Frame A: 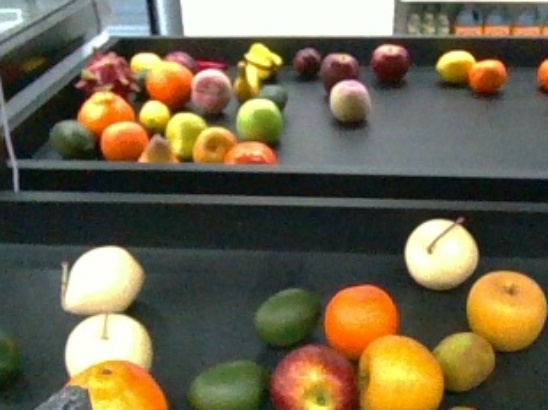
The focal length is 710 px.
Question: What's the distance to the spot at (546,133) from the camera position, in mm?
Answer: 1380

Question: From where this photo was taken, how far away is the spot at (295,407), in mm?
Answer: 628

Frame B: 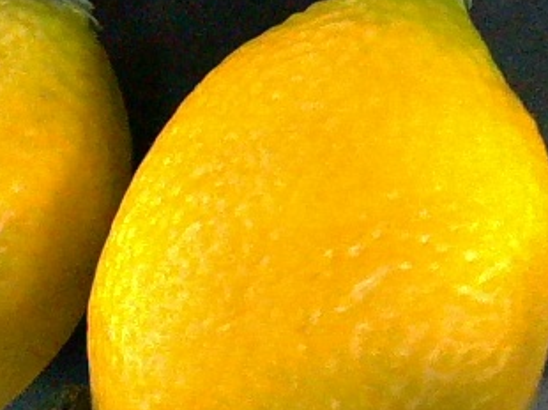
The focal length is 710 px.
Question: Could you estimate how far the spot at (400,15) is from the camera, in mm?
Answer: 86

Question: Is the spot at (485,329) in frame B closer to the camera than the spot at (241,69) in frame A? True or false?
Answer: true

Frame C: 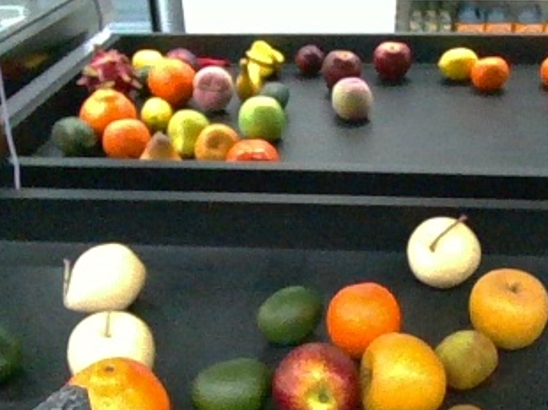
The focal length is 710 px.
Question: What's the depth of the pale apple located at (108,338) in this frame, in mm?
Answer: 698

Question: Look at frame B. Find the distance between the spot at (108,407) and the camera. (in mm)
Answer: 88

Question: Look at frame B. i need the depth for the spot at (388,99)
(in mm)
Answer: 80

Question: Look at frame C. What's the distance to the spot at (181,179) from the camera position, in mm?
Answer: 1082

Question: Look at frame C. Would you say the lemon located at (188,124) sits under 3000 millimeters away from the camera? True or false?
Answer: true

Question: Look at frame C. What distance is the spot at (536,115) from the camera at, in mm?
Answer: 1448

